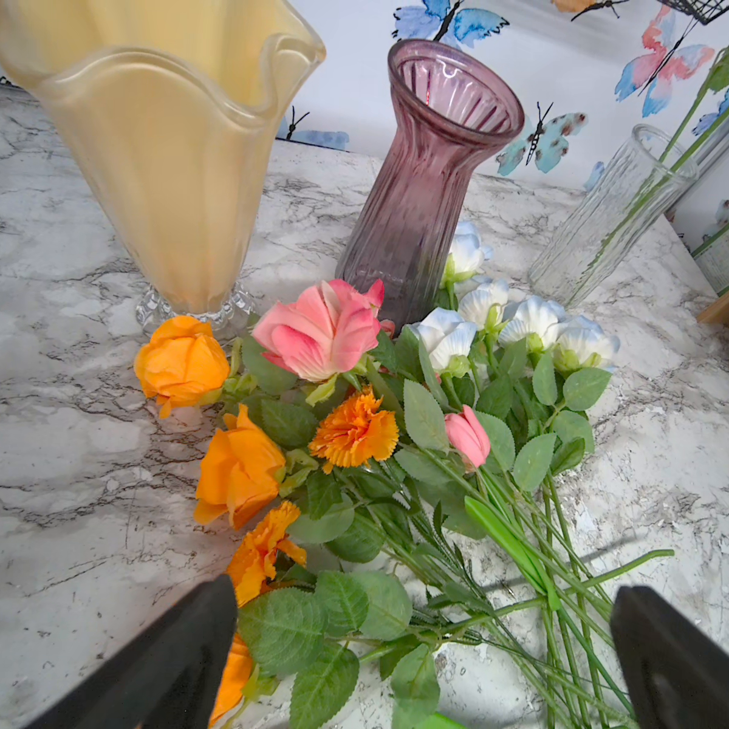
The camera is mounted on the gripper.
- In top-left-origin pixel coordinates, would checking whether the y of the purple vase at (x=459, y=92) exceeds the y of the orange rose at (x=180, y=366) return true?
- No
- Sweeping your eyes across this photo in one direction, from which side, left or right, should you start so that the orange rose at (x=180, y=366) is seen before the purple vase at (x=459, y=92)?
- Left
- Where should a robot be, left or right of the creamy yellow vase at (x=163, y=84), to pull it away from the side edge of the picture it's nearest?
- Right
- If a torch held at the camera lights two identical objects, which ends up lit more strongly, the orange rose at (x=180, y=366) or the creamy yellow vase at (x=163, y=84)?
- The creamy yellow vase
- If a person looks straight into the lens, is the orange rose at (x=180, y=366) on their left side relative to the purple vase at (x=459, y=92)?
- No
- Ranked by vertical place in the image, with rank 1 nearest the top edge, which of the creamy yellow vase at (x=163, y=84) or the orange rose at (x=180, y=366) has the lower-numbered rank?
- The creamy yellow vase
